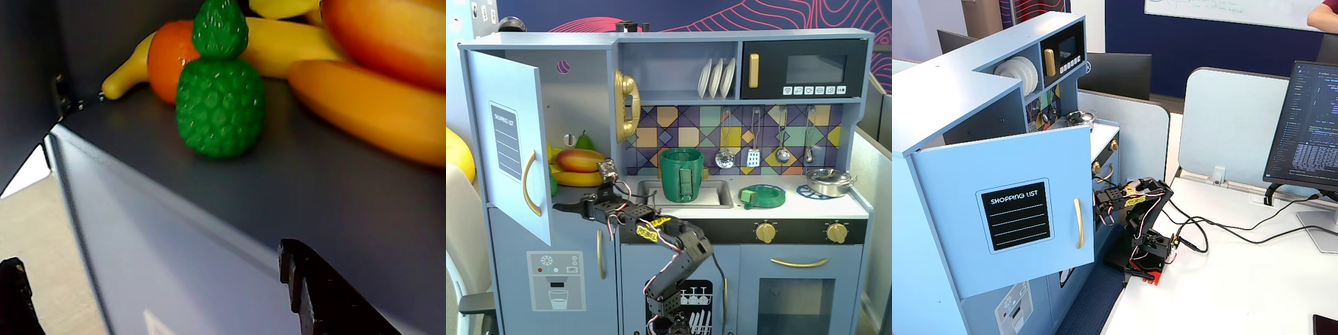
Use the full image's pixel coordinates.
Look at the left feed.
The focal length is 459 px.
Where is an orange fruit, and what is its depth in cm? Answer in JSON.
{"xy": [166, 60], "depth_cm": 24.0}
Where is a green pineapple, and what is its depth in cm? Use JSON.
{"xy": [219, 104], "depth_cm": 18.5}
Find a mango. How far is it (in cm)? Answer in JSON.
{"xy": [390, 34], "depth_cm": 18.5}
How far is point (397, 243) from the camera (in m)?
0.154
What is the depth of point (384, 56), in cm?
19.1
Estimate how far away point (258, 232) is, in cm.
16.9
